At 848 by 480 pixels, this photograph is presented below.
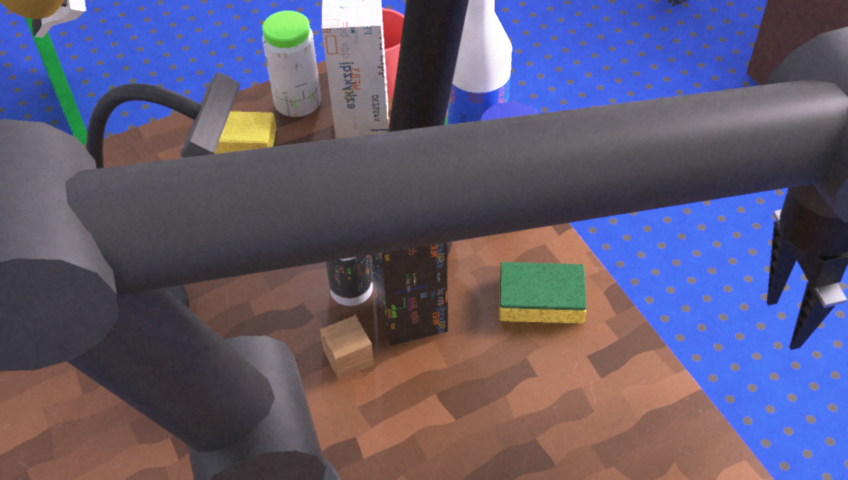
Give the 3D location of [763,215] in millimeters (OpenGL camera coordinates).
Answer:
(786, 57, -2392)

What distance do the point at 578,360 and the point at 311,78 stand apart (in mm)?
521

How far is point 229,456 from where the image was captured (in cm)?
82.5

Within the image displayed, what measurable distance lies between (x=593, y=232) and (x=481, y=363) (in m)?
1.264

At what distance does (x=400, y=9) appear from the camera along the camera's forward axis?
2894 mm

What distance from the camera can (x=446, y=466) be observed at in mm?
1082

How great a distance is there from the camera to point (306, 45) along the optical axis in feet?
4.359

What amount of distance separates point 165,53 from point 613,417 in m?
2.036

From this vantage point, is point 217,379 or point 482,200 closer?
point 482,200

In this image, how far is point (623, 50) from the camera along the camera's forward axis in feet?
9.068

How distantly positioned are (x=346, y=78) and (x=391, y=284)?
335mm

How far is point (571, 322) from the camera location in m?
1.189

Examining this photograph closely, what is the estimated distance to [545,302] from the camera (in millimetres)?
1171

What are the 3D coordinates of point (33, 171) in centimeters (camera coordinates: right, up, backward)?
(-23.7, 4.2, -62.8)

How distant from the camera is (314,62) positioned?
4.479ft

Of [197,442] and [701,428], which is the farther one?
[701,428]

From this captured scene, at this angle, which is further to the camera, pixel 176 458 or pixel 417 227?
pixel 176 458
